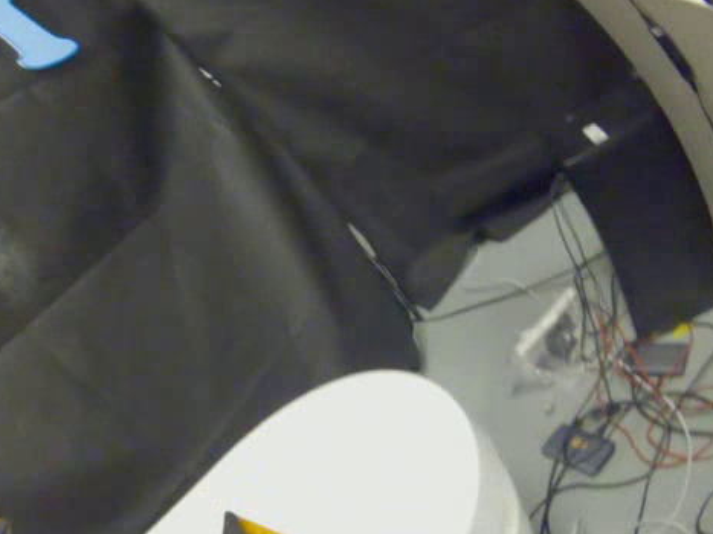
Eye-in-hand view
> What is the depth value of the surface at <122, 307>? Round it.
70 cm
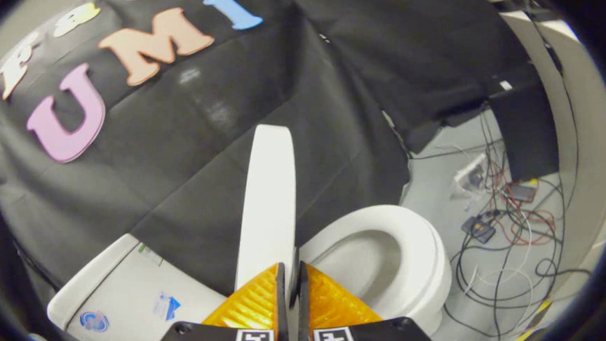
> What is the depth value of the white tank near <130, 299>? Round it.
22 cm
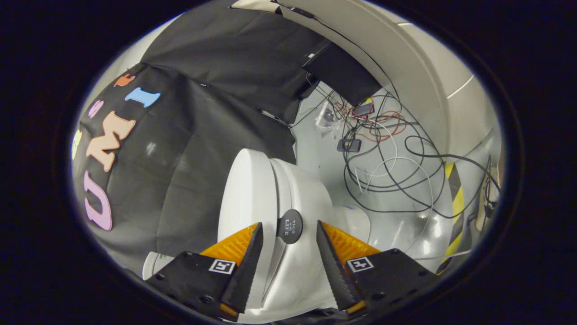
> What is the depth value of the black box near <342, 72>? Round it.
44 cm
